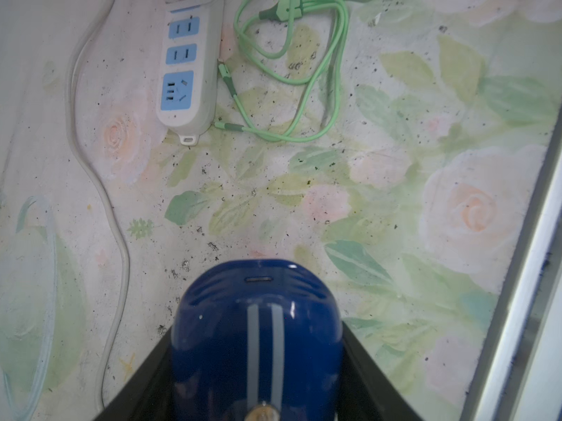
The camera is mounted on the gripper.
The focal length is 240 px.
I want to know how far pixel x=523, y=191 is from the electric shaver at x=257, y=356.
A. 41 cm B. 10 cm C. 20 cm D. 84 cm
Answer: C
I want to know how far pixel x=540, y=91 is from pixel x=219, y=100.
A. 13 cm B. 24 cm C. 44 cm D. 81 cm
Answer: B
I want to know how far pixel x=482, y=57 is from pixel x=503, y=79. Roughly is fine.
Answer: 2 cm
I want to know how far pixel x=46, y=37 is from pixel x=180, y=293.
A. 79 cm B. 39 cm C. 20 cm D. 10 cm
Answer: B
